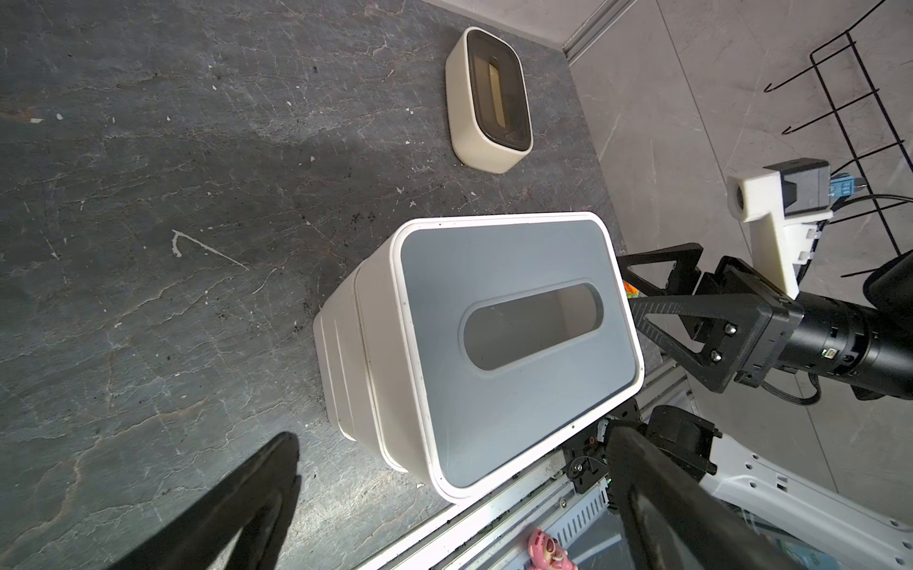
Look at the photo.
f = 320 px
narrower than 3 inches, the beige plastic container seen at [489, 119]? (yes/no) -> No
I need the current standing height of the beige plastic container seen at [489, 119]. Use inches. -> 2.6 inches
